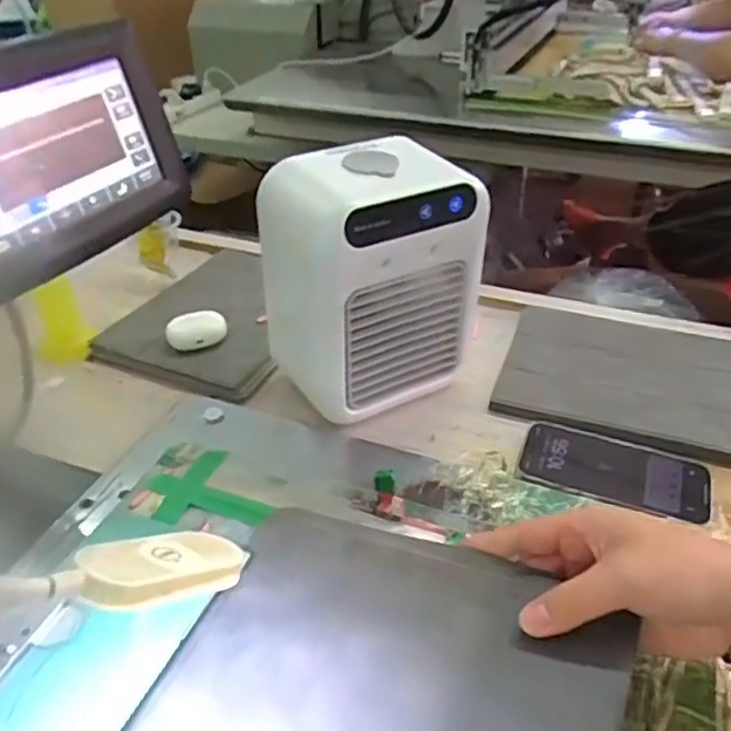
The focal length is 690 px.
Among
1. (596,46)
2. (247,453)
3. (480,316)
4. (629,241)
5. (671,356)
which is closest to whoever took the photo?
(247,453)

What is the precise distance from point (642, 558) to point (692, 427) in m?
0.259

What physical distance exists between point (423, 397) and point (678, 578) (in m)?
0.288

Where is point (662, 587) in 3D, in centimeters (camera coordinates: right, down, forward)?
(15.9, 11.9, 37.2)

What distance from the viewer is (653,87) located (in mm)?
1340

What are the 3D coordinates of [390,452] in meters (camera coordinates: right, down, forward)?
(0.021, 0.071, 0.566)

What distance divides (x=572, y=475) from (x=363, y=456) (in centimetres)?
16.7

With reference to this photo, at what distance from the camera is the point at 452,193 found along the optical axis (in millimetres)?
525

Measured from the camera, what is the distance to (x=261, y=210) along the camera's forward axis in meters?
0.573

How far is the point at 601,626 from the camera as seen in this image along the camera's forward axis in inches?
14.90

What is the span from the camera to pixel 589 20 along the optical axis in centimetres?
187.1

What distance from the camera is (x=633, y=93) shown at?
1.349 m

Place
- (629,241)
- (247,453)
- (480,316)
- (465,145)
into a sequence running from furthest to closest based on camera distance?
1. (629,241)
2. (465,145)
3. (480,316)
4. (247,453)

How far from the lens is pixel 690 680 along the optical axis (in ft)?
1.346

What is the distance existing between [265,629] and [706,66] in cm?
142.5

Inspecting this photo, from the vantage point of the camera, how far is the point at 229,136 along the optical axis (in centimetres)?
149.8

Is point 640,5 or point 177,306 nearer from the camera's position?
point 177,306

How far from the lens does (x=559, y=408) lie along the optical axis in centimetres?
61.5

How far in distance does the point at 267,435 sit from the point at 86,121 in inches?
10.99

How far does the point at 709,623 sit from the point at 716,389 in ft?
1.048

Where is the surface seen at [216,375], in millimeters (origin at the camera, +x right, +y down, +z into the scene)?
(-139, 9, 646)

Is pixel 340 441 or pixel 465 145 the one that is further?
pixel 465 145

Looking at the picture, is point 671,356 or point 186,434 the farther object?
point 671,356
